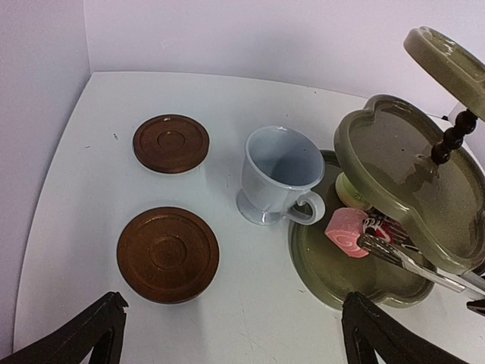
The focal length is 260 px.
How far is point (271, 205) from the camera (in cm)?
26.8
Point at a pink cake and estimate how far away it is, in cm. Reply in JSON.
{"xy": [348, 231], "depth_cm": 27.0}
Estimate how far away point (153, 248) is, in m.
0.259
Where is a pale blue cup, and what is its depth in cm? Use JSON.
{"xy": [276, 183], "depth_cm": 23.5}
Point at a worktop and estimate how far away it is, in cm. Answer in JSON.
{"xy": [92, 190], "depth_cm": 29.2}
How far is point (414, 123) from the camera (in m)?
0.288
